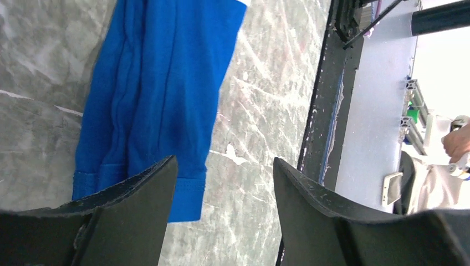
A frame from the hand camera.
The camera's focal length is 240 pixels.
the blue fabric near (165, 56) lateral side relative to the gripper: left
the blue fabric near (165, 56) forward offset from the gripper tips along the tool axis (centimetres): 6.5
